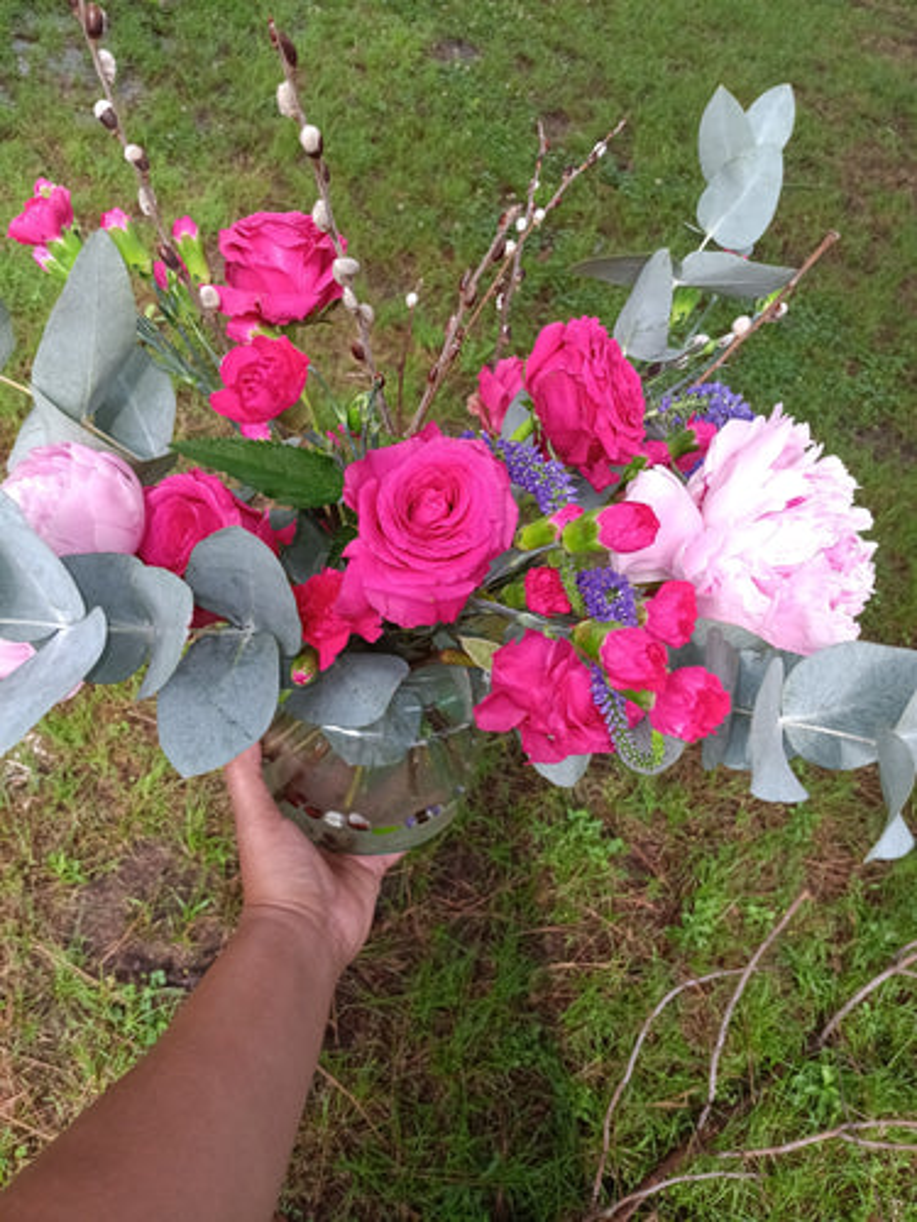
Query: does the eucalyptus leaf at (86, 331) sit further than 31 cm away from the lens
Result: Yes
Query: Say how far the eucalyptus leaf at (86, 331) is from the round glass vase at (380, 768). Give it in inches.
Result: 12.7 in
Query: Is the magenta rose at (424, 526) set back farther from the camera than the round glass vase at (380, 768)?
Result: No
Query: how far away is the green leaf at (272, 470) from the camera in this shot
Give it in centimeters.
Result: 45.7 cm
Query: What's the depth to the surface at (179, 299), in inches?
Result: 20.5 in
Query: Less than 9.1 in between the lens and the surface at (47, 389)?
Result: No
